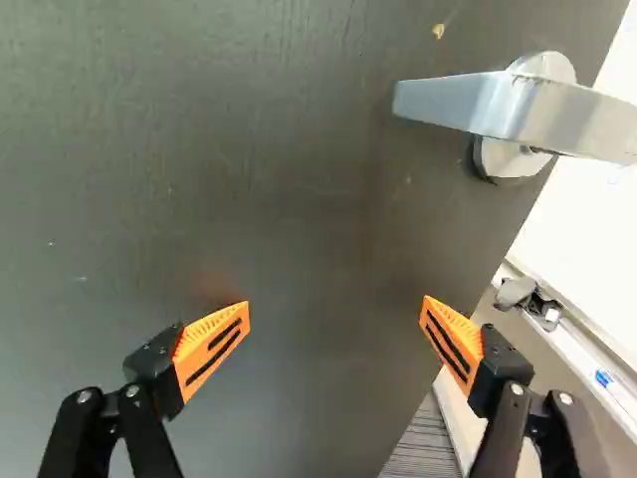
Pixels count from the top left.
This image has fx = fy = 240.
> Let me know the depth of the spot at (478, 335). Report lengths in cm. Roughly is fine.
13 cm.
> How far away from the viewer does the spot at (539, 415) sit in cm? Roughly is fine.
10 cm.
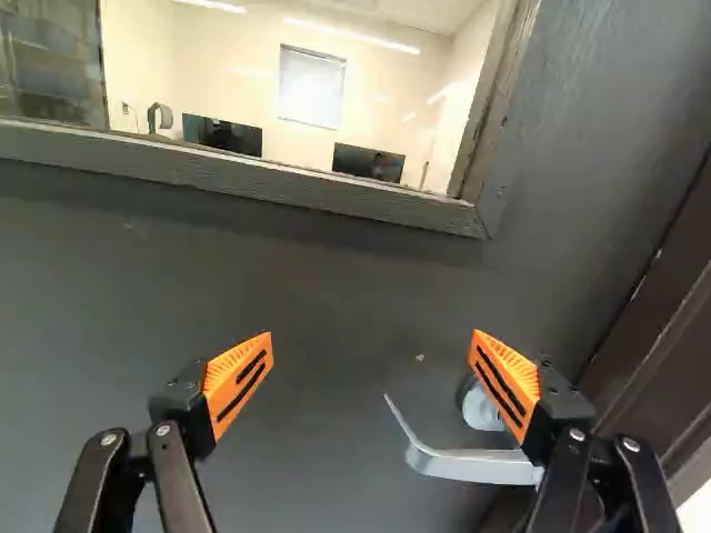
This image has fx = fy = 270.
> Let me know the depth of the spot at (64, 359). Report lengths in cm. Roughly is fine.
21 cm.
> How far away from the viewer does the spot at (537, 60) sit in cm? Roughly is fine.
14 cm.
